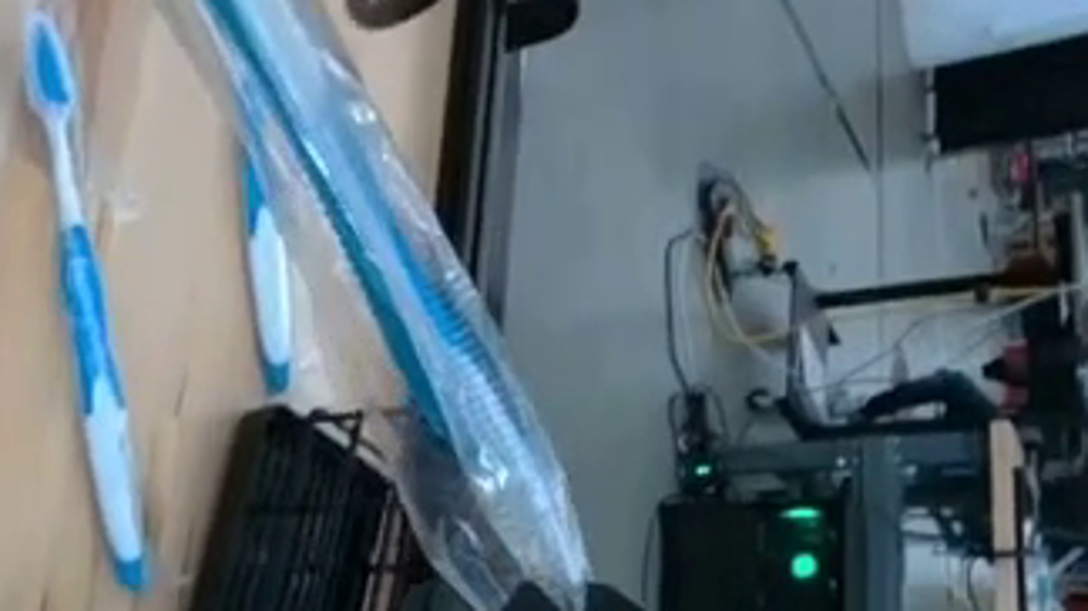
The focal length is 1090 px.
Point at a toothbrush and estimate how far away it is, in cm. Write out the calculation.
Pixel: (48, 68)
Endpoints: (38, 11), (131, 587)
Size in pixels = √((131 − 38)² + (587 − 11)²) = 583 px
True size ≈ 18.3 cm
Distance = focal length × true size / size in pixels = 1090 × 18.3 / 583 = 34.2 cm
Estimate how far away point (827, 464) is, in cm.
304.3
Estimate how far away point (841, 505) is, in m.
2.876
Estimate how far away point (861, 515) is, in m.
2.853
